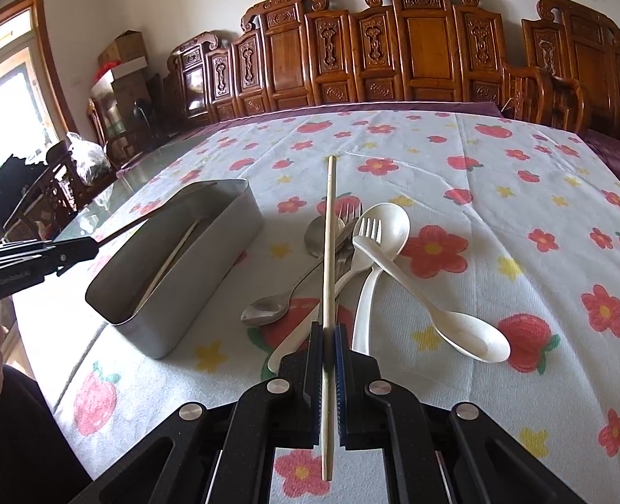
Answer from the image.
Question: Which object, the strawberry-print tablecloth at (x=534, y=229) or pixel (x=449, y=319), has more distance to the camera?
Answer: strawberry-print tablecloth at (x=534, y=229)

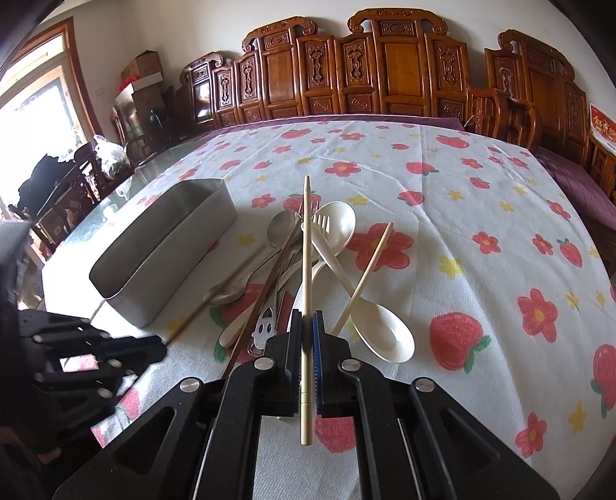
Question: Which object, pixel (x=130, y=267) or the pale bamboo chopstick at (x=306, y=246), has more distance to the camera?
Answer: pixel (x=130, y=267)

